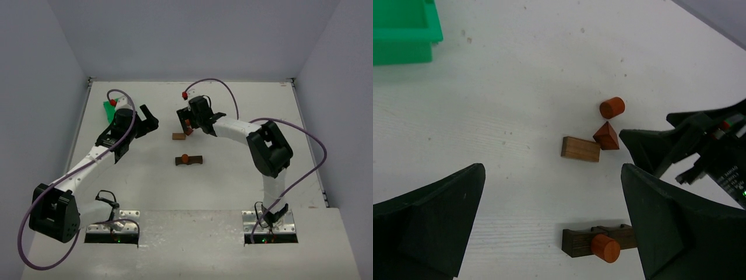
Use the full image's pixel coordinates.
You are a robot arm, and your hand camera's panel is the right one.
[request] Report the distance the orange cylinder at <607, 248> lies ahead of the fingertips along the gripper's heading. [millimetres] Digits only.
[reply] 11
[request] Please say distance from gripper finger tip until the dark brown plank at <576, 239>. [millimetres] Digits only.
[reply] 191
[request] Tell me which way, left or right, the TCP should go for the orange cylinder at <607, 248>.
[reply] right
